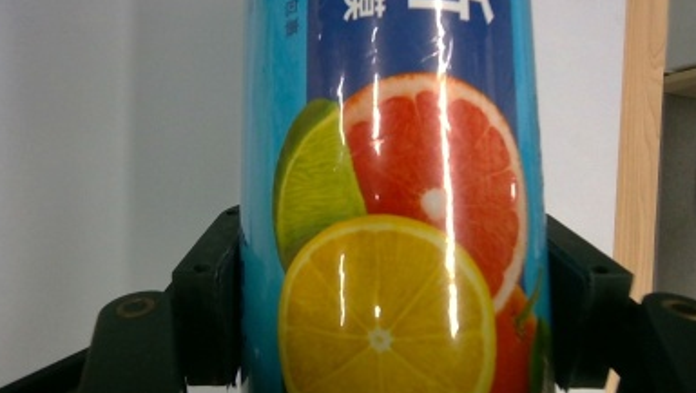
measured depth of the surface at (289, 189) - 7 centimeters.
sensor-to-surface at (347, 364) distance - 6 centimeters.
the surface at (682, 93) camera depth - 129 centimeters.
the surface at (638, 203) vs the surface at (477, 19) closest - The surface at (477, 19).
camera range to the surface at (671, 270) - 129 centimeters.
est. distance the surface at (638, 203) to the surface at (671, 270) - 120 centimeters.
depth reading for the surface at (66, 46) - 20 centimeters.
